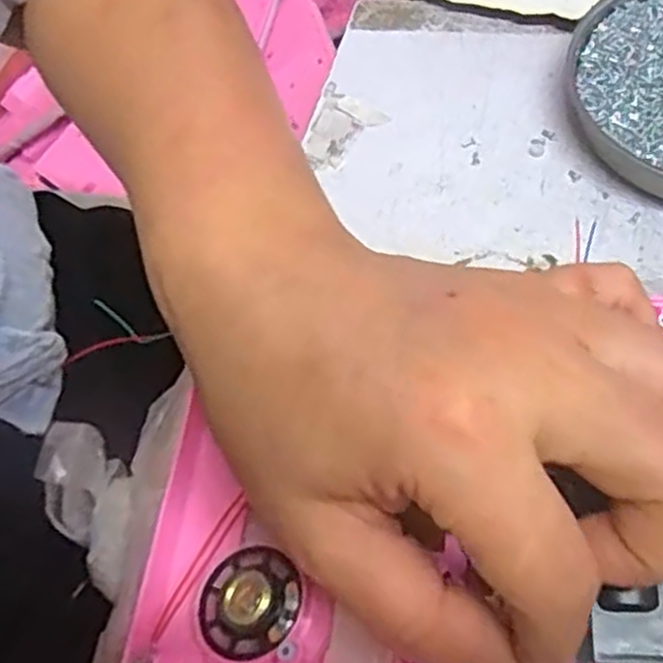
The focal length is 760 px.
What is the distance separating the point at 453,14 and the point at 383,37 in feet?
0.13

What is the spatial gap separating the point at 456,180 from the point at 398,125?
0.04 m

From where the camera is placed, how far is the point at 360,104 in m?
0.37

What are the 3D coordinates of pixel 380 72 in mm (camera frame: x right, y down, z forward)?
(25, -135, 379)

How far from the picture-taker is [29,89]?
0.93 m

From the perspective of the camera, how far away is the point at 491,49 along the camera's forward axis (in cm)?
37.3

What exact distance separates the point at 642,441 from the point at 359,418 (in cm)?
6.1

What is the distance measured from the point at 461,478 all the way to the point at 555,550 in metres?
0.03

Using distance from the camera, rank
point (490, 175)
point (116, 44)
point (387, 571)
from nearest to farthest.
point (387, 571) → point (116, 44) → point (490, 175)

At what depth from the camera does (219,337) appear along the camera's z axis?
19.7 cm

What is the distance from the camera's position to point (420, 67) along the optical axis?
377 millimetres

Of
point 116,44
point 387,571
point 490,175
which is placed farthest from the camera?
point 490,175

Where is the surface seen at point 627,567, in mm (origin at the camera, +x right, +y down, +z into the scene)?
(68, 53, 175)

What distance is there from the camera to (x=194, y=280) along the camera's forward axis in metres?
0.21

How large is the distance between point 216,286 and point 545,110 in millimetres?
213

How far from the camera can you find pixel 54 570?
0.38 metres

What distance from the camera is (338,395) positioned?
17.1 cm

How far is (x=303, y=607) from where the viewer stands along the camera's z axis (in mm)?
239

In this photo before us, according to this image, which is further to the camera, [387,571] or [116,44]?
[116,44]

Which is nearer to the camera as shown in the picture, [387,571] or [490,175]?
[387,571]

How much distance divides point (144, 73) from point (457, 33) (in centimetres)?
19.5

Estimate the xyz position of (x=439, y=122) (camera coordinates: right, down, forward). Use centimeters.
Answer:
(5.2, -10.2, 35.5)
